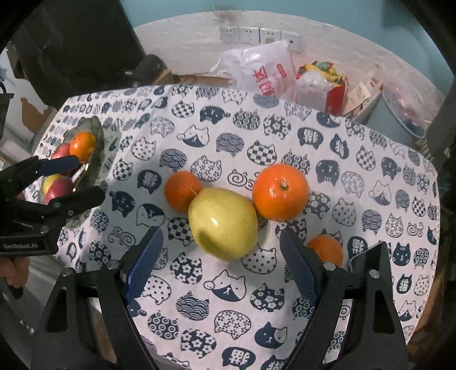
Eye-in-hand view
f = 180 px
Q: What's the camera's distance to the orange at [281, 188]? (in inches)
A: approx. 6.5 inches
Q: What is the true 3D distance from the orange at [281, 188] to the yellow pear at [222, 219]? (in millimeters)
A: approx. 65 millimeters
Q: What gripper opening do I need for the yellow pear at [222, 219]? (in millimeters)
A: approx. 65 millimeters
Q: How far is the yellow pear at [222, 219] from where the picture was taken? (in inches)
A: approx. 6.1 inches
